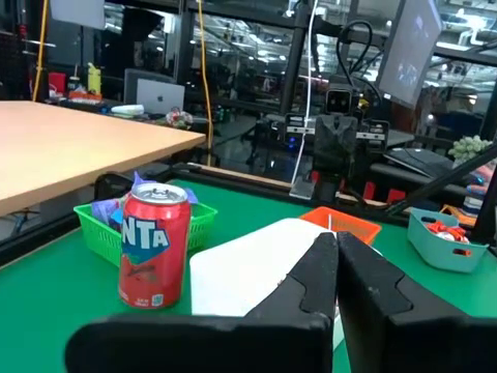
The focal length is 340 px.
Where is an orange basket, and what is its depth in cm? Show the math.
Pixel: (345, 223)
Edge pixels: (312, 211), (375, 235)
Apparent size = √((375 − 312)² + (235 − 211)²) = 67 px
Actual size ≈ 11.3 cm
Distance from the camera = focal length × actual size ÷ apparent size = 340 × 11.3 ÷ 67 = 57.3 cm
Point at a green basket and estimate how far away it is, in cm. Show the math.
Pixel: (441, 252)
Edge pixels: (408, 233), (486, 251)
Apparent size = √((486 − 408)² + (251 − 233)²) = 80 px
Actual size ≈ 13.9 cm
Distance from the camera = focal length × actual size ÷ apparent size = 340 × 13.9 ÷ 80 = 59.1 cm
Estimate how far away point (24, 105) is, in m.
1.234
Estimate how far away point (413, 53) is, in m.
1.204
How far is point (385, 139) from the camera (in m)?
0.598
